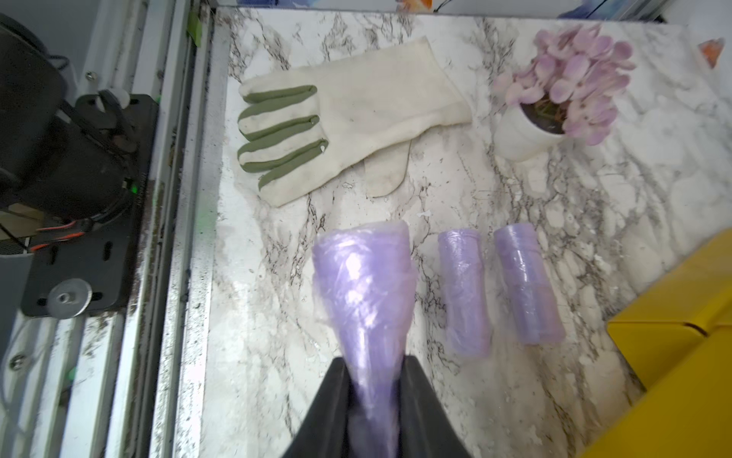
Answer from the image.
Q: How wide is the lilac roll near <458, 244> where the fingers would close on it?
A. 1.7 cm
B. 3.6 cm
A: B.
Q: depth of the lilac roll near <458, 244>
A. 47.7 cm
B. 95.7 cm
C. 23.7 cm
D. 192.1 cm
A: C.
